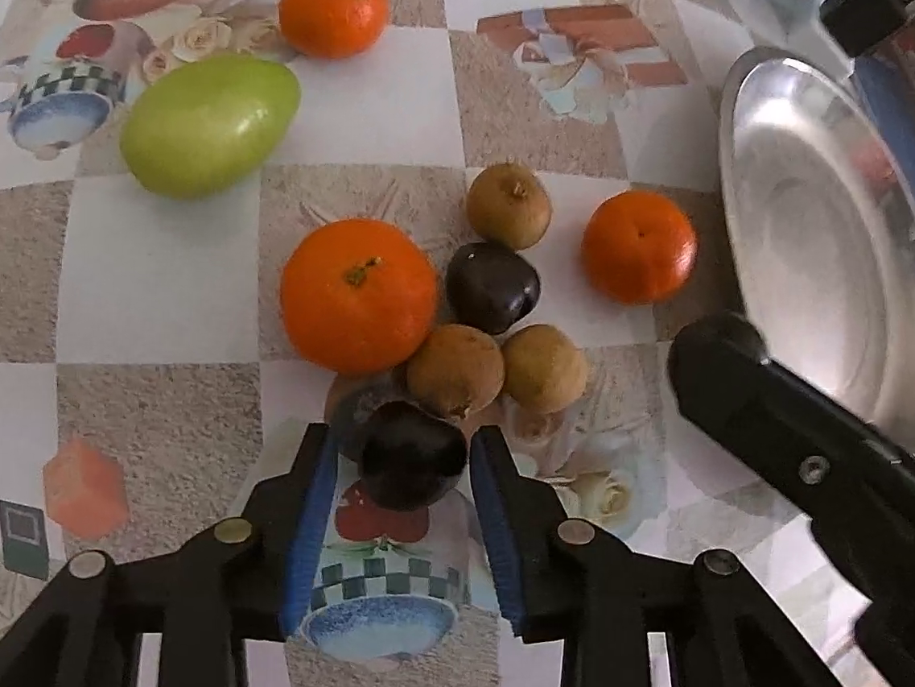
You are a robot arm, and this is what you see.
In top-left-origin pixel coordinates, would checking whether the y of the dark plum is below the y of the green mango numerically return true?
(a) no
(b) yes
a
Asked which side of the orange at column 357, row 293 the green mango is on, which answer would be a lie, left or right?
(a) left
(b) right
b
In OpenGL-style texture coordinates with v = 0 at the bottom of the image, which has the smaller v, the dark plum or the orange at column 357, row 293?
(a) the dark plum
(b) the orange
a
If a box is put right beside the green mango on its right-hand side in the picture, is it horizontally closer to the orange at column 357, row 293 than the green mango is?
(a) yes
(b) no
a
